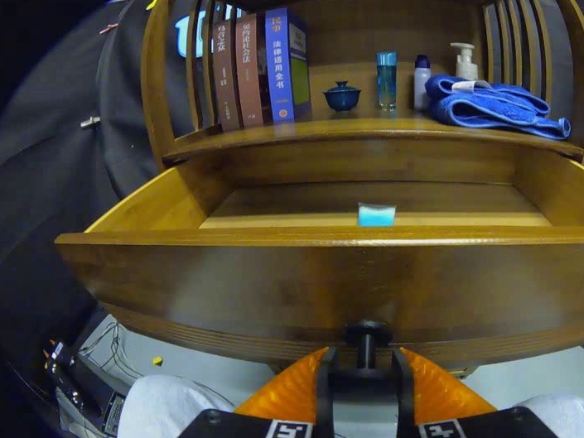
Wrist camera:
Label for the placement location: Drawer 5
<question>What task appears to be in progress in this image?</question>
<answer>The gripper appears to be opening or closing a wooden drawer by its knob.</answer>
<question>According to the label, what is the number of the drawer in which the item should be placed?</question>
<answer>Drawer 5</answer>
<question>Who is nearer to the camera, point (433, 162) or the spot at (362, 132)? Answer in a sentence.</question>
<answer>Pretty sure it's the spot at (362, 132).</answer>
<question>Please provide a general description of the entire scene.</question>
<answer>A gripper with orange fingers is positioned at the dark knob of an open wooden drawer, which holds a small blue and white item. On the shelf above the drawer are upright books, a small blue lidded bowl, several bottles and a folded blue cloth. Dark fabric hangs on the left side, and a light-coloured floor is visible below.</answer>
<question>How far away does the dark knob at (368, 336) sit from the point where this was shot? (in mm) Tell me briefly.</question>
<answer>About 119 millimeters from the camera.</answer>
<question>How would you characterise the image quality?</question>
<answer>Adequately lit, with wide-angle distortion and dark corners.</answer>
